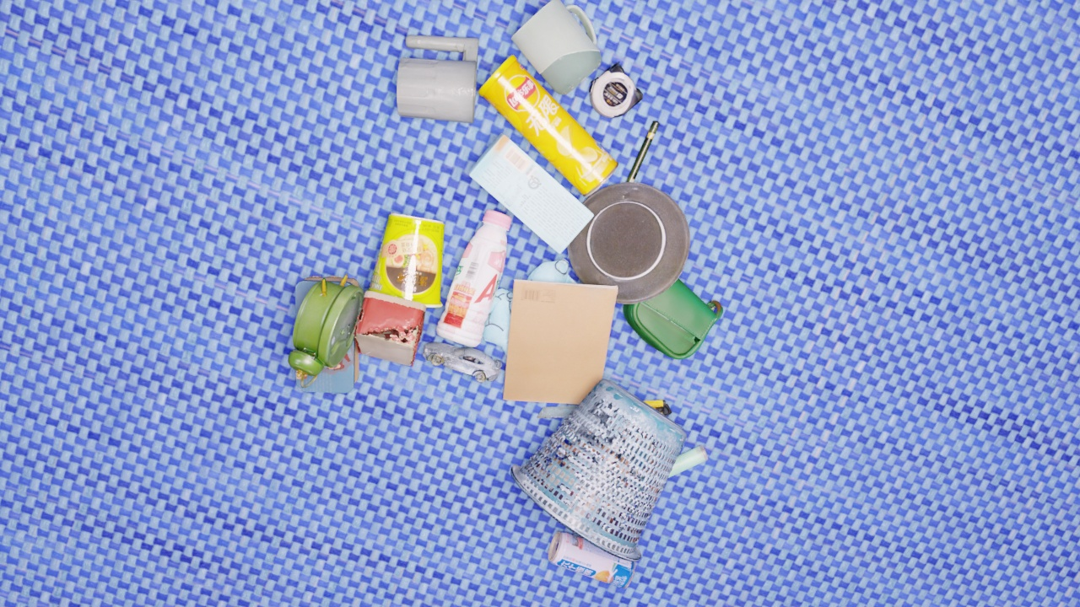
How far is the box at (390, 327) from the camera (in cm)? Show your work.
Edges: (358, 322), (420, 338)
Physical size across the line of sight ≈ 9.0 cm
Size in pixels = √((420 - 358)² + (338 - 322)²) = 64 px
Focal length ≈ 770 px
Distance from the camera = focal length × physical size / size in pixels = 770 × 9.0 / 64 = 108.3 cm
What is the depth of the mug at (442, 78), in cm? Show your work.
Edges: (438, 36), (438, 120)
Physical size across the line of sight ≈ 11.5 cm
Size in pixels = 120 - 36 = 84 px
Distance from the camera = focal length × physical size / size in pixels = 770 × 11.5 / 84 = 105.4 cm
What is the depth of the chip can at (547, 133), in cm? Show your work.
Edges: (493, 71), (603, 182)
Physical size across the line of sight ≈ 21.9 cm
Size in pixels = √((603 - 493)² + (182 - 71)²) = 156 px
Distance from the camera = focal length × physical size / size in pixels = 770 × 21.9 / 156 = 108.1 cm
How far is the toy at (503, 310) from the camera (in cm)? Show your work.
Edges: (483, 340), (566, 259)
Physical size across the line of sight ≈ 17.3 cm
Size in pixels = √((566 - 483)² + (340 - 259)²) = 116 px
Distance from the camera = focal length × physical size / size in pixels = 770 × 17.3 / 116 = 114.8 cm
